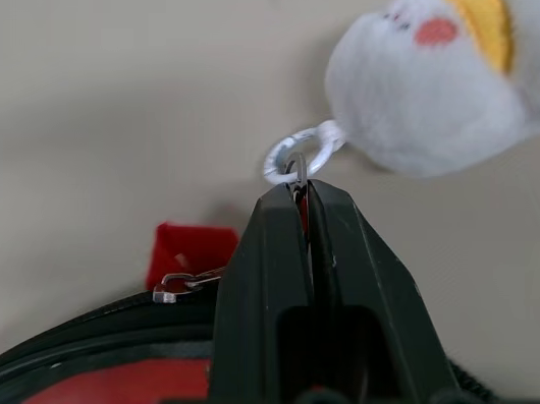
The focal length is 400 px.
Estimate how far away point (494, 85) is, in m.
0.094
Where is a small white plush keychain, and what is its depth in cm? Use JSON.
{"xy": [471, 65], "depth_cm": 9.3}
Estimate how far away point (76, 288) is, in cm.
12.0
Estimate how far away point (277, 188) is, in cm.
9.2
